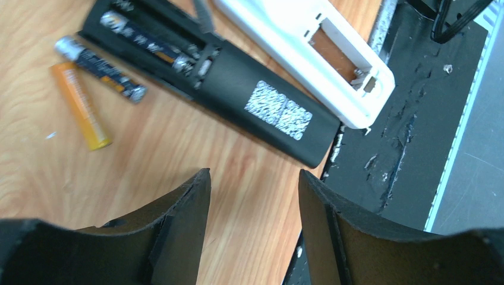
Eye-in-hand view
the black remote @ column 238, row 89 forward distance from tips along the gripper's axis - 1.3 inches
the black remote @ column 238, row 89 sideways correction - 0.4 inches left
